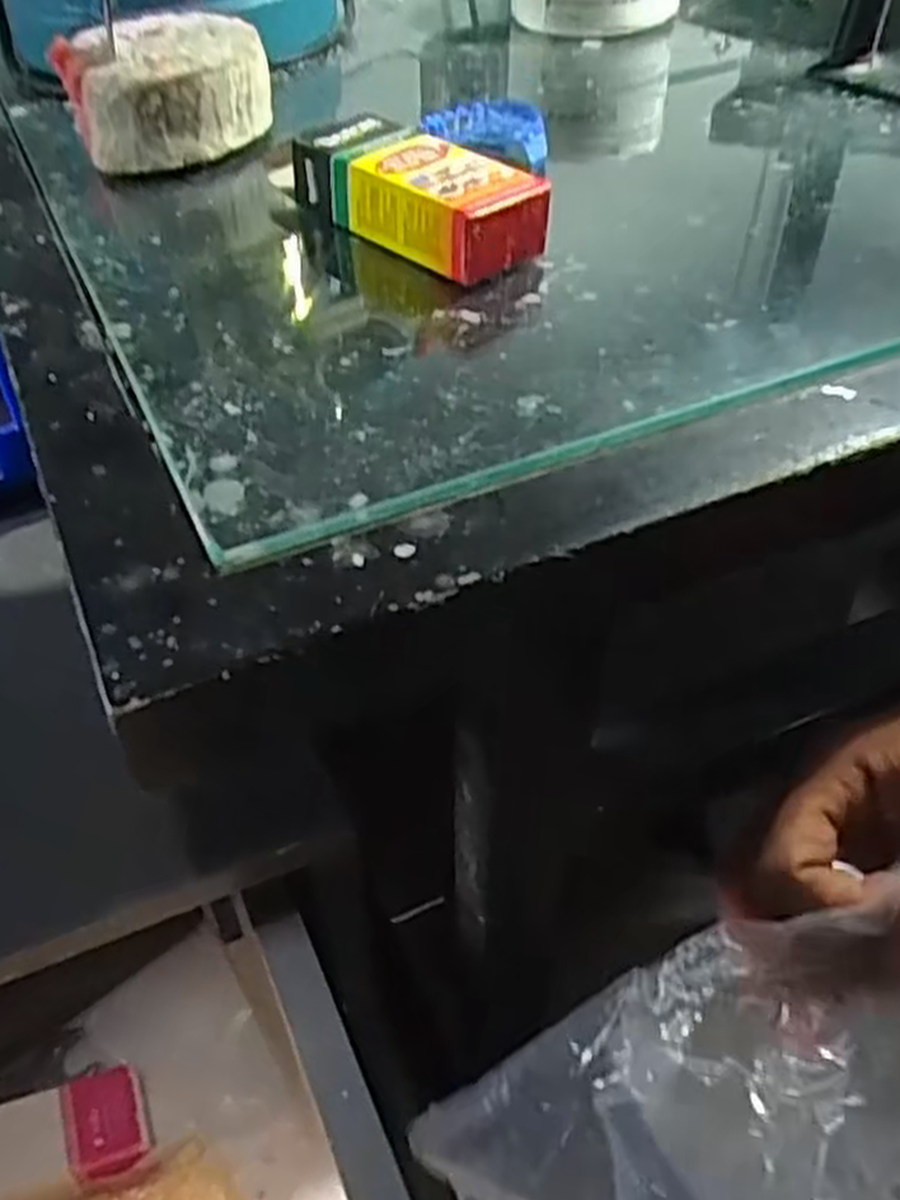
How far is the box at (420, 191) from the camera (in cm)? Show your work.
Edge pixels: (293, 154), (546, 246)
Real size ≈ 9.9 cm
Apparent size = √((546 - 293)² + (246 - 154)²) = 269 px
Focal length ≈ 940 px
Depth = focal length × real size / apparent size = 940 × 9.9 / 269 = 34.6 cm
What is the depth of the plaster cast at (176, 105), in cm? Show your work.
Edge pixels: (79, 93), (272, 93)
Real size ≈ 8.5 cm
Apparent size = 272 - 79 = 193 px
Depth = focal length × real size / apparent size = 940 × 8.5 / 193 = 41.4 cm
